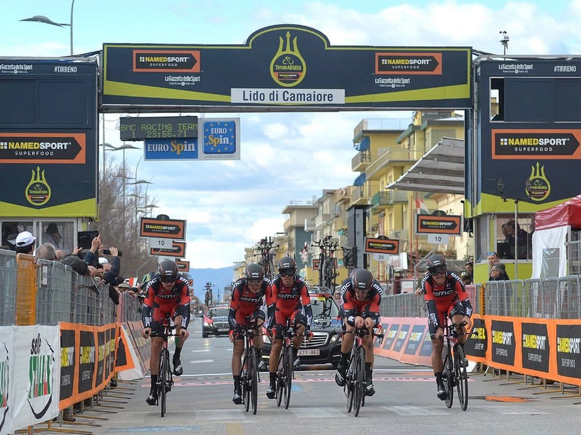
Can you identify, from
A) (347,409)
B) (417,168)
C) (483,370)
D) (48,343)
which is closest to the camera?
(48,343)

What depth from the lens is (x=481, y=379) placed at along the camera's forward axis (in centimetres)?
1978

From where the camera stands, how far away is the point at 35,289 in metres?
10.9

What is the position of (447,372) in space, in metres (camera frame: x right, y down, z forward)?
(1.93, 1.91, 13.96)

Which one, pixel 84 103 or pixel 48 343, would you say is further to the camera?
pixel 84 103

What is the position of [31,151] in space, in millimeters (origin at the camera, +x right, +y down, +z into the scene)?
(-6066, -1538, 26463)

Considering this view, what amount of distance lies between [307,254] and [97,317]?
63923 mm

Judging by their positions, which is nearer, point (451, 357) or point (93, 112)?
point (451, 357)

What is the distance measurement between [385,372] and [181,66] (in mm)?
9373

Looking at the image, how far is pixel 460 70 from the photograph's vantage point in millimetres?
28020

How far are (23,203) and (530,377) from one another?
13227 millimetres

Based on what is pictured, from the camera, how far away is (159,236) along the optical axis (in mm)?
32032

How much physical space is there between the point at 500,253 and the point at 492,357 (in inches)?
318

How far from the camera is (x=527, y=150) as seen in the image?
27957 millimetres

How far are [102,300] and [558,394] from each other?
21.9 feet

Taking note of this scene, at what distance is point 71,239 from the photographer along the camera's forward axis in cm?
2663

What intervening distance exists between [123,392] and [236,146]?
11296 millimetres

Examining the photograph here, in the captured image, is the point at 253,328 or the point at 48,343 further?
the point at 253,328

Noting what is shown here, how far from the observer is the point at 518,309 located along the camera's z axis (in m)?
18.6

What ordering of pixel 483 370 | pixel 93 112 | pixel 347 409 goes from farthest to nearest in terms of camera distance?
pixel 93 112
pixel 483 370
pixel 347 409

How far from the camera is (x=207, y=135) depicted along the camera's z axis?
2819cm

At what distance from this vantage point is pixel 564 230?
71.0ft

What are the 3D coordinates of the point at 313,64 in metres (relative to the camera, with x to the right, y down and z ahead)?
(0.55, -3.70, 27.46)
